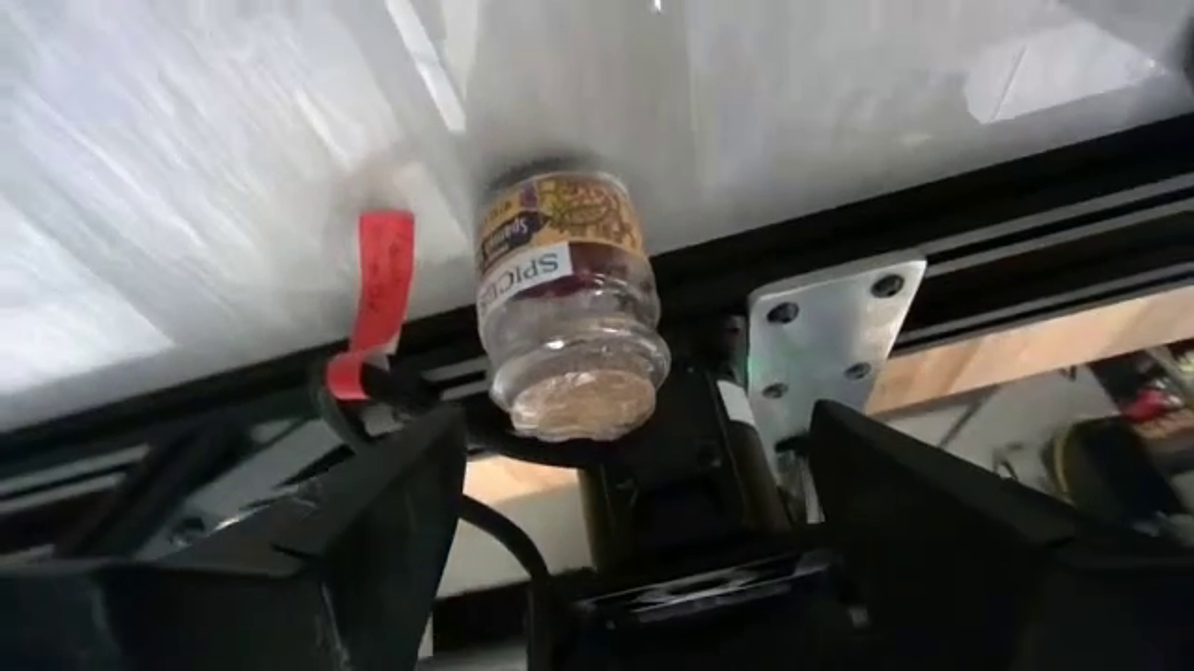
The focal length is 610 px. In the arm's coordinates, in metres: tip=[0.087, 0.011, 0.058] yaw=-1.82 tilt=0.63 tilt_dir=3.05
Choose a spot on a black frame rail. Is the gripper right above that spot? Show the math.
Black frame rail: pixel (896, 205)
Going straight down, the gripper lands at: (618, 257)
Error right in the picture ≈ 0.086 m
Error up in the picture ≈ -0.022 m (as if seen from straight overhead; perspective puts the point's pixel above the landing spot)
Picture right, in the arm's axes = (cos(yaw), sin(yaw)) = (cos(-1.82), sin(-1.82)) = (-0.247, -0.969)
Picture up, in the arm's axes = (-sin(yaw), cos(yaw)) = (0.969, -0.247)
Move = error right · picture right + error up · picture up = 0.086 · (-0.247, -0.969) + (-0.022) · (0.969, -0.247) = (-0.043, -0.078) m
Goal = tip + move = (0.087, 0.011) + (-0.043, -0.078) = (0.044, -0.067) m
Length of the move = √((-0.043)² + (-0.078)²) = 0.089 m
Lined up (within 0.02 m)? 0.089 ≥ 0.02, so no
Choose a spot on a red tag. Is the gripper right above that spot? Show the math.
Red tag: pixel (374, 297)
Going straight down, the gripper lands at: (618, 257)
Error right in the picture ≈ -0.058 m
Error up in the picture ≈ -0.018 m
Picture right, in the arm's axes = (cos(yaw), sin(yaw)) = (cos(-1.82), sin(-1.82)) = (-0.247, -0.969)
Picture up, in the arm's axes = (-sin(yaw), cos(yaw)) = (0.969, -0.247)
Move = error right · picture right + error up · picture up = -0.058 · (-0.247, -0.969) + (-0.018) · (0.969, -0.247) = (-0.003, 0.061) m
Goal = tip + move = (0.087, 0.011) + (-0.003, 0.061) = (0.084, 0.072) m
Length of the move = √((-0.003)² + 0.061²) = 0.061 m
Lined up (within 0.02 m)? 0.061 ≥ 0.02, so no
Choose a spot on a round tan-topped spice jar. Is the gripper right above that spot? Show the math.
Round tan-topped spice jar: pixel (568, 306)
Going straight down, the gripper lands at: (618, 257)
Error right in the picture ≈ -0.012 m
Error up in the picture ≈ 0.003 m
Picture right, in the arm's axes = (cos(yaw), sin(yaw)) = (cos(-1.82), sin(-1.82)) = (-0.247, -0.969)
Picture up, in the arm's axes = (-sin(yaw), cos(yaw)) = (0.969, -0.247)
Move = error right · picture right + error up · picture up = -0.012 · (-0.247, -0.969) + 0.003 · (0.969, -0.247) = (0.006, 0.011) m
Goal = tip + move = (0.087, 0.011) + (0.006, 0.011) = (0.093, 0.022) m
Length of the move = √(0.006² + 0.011²) = 0.013 m
Lined up (within 0.02 m)? 0.013 < 0.02, so yes
